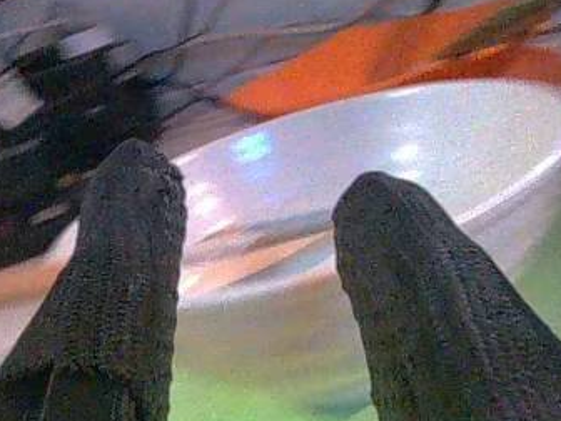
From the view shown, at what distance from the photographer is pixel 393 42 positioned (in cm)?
48.2

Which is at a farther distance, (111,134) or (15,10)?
(15,10)

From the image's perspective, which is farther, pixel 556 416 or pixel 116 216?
pixel 116 216

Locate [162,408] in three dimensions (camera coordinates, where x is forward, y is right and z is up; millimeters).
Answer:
(69, -12, -20)

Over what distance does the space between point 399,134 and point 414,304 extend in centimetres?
19.0

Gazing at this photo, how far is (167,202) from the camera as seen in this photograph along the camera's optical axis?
0.09 meters

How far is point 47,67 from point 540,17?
0.46 metres

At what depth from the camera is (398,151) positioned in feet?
0.85

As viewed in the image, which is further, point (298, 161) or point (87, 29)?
point (87, 29)

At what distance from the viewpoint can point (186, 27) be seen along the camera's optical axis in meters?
0.66

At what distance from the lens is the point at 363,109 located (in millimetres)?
271

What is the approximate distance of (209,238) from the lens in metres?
0.25

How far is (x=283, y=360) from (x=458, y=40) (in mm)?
236

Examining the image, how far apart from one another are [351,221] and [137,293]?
39 mm

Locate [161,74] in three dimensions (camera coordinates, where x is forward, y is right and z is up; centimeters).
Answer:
(68.1, -12.6, 14.3)

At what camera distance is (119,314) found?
67 millimetres

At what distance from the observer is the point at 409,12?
573 mm

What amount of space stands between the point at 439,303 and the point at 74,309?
38 mm

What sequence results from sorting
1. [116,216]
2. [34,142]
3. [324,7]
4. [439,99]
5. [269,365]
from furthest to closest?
[324,7] → [34,142] → [439,99] → [269,365] → [116,216]

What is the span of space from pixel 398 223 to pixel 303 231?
0.509 ft

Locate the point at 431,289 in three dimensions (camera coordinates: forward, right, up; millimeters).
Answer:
(74, 16, -8)

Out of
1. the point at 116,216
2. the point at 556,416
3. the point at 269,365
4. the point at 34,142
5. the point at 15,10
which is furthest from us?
the point at 15,10

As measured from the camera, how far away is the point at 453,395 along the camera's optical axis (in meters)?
0.07
